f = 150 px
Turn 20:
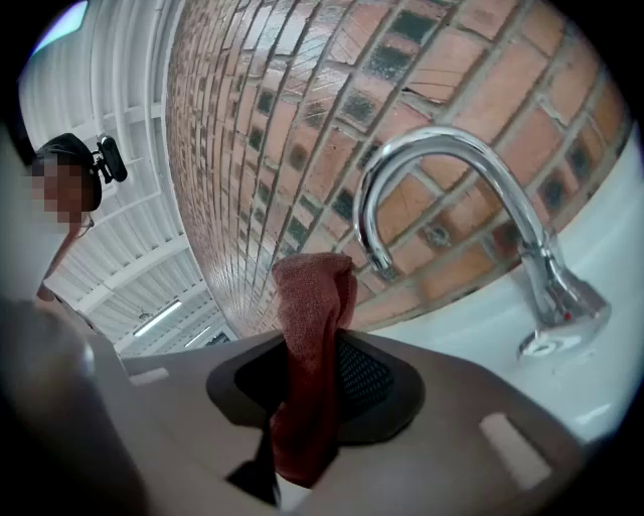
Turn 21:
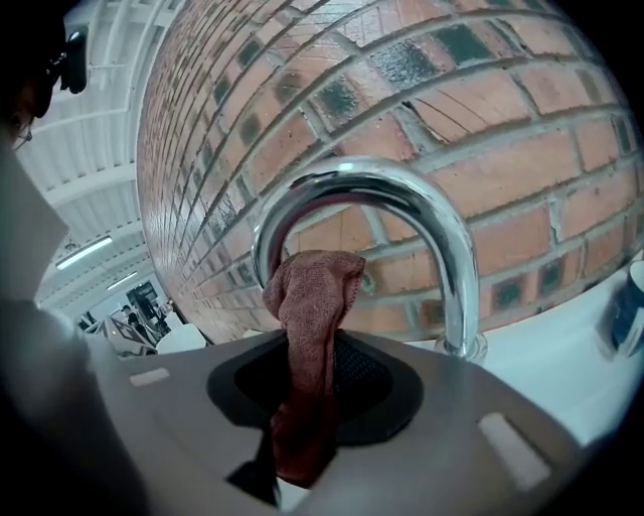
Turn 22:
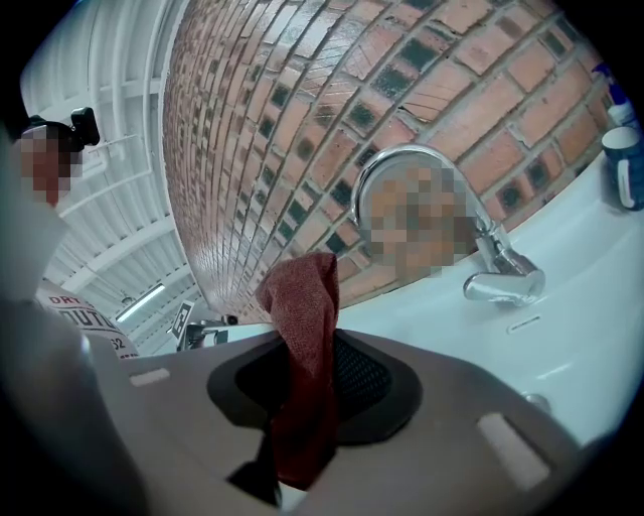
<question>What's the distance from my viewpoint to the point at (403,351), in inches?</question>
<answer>3 inches</answer>
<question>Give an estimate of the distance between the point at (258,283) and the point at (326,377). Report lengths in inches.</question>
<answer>28 inches</answer>
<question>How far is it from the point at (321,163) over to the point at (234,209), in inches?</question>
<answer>16 inches</answer>
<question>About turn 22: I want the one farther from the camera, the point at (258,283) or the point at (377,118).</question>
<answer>the point at (258,283)</answer>
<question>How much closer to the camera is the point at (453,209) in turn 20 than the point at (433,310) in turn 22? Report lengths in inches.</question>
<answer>4 inches</answer>
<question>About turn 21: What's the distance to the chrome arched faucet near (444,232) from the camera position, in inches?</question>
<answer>2 inches</answer>
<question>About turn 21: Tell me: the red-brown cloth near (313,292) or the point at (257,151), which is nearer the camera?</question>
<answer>the red-brown cloth near (313,292)</answer>
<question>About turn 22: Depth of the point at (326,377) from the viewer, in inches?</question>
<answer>3 inches</answer>
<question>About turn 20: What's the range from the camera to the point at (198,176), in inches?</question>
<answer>20 inches</answer>
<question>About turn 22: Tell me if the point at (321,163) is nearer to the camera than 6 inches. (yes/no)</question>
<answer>no</answer>
